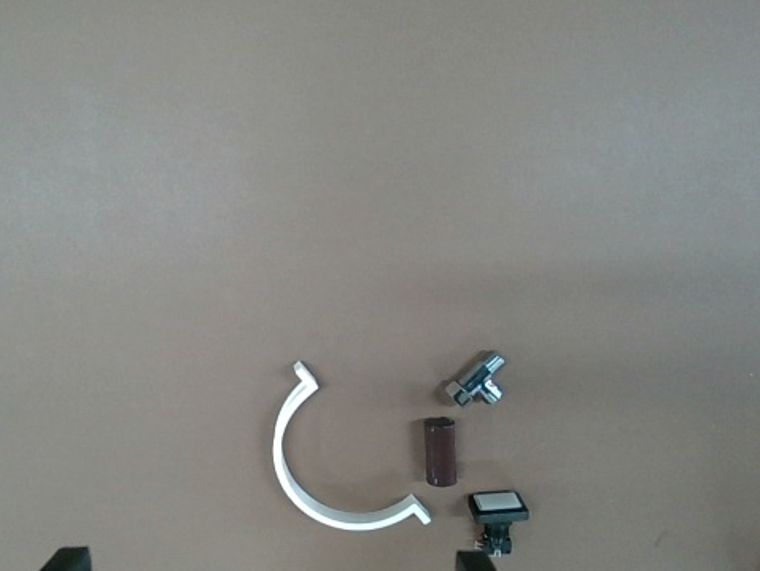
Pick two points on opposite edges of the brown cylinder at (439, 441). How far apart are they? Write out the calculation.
Real size ≈ 6.5 cm
Edges: (438, 417), (441, 485)
Size in the image = √((441 − 438)² + (485 − 417)²) = 68 px
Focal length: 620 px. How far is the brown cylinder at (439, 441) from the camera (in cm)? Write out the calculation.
Distance from the camera = focal length × real size ÷ size in the image = 620 × 6.5 ÷ 68 = 59.3 cm
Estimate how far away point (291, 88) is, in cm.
53.9
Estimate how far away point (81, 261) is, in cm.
56.9
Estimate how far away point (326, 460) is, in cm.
60.6
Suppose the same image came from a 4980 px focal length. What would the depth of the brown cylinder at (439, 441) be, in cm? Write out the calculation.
Distance from the camera = focal length × real size ÷ size in the image = 4980 × 6.5 ÷ 68 = 476.0 cm
